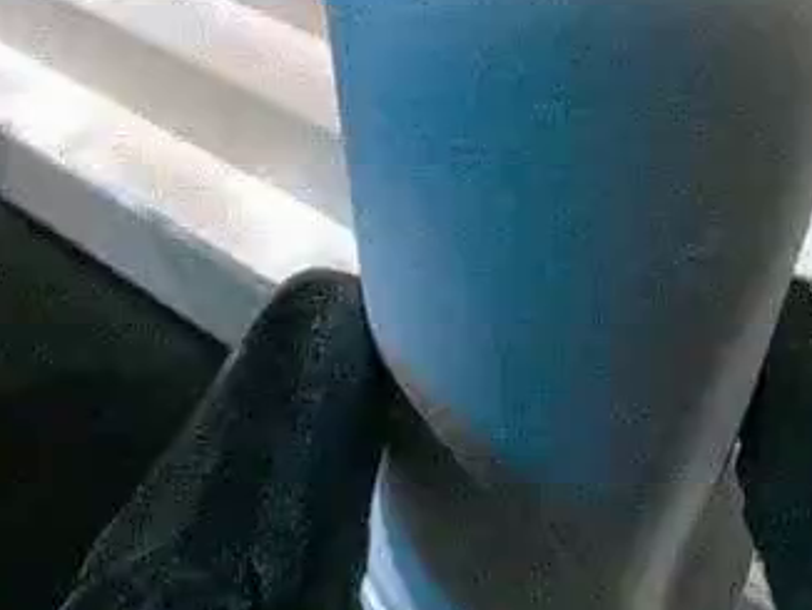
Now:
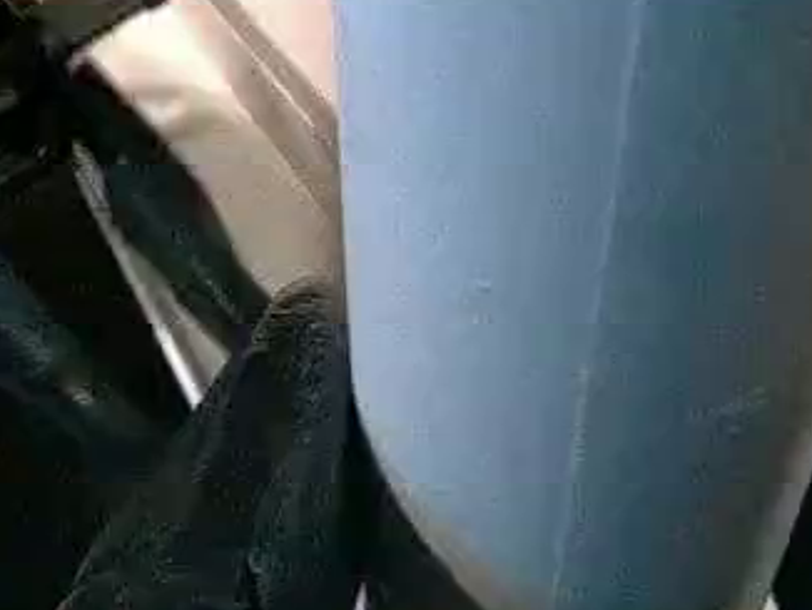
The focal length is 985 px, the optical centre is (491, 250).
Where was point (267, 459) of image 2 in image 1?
on the gripper
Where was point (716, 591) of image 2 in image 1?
on the gripper
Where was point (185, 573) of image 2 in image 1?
on the gripper
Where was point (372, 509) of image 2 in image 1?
on the gripper
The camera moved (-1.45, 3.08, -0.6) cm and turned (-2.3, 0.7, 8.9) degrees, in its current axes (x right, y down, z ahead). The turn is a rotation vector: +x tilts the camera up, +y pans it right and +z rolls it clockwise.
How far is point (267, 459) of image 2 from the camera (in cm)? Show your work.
Same point in image 1: it moves with the camera, so can't triangulate
Estimated depth: about 7.5 cm
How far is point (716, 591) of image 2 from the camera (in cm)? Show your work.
Same point in image 1: it moves with the camera, so can't triangulate
Estimated depth: about 8.0 cm
